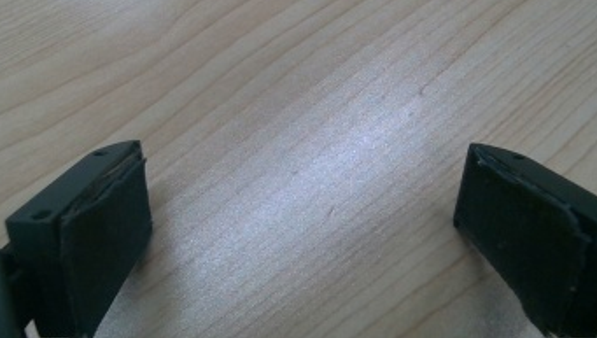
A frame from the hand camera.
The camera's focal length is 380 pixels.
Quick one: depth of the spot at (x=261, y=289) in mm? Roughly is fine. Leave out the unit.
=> 96
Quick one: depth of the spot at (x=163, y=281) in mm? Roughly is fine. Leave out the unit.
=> 95
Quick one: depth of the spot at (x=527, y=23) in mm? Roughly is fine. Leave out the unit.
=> 141
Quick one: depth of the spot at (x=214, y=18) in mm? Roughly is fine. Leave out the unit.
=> 132
